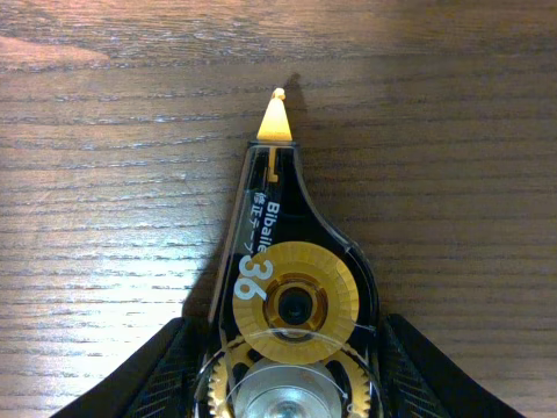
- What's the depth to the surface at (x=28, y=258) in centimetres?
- about 10.3 centimeters
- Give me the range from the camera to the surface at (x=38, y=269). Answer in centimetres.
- about 10.3 centimeters
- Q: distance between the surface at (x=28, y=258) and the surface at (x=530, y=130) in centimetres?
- about 13.5 centimeters
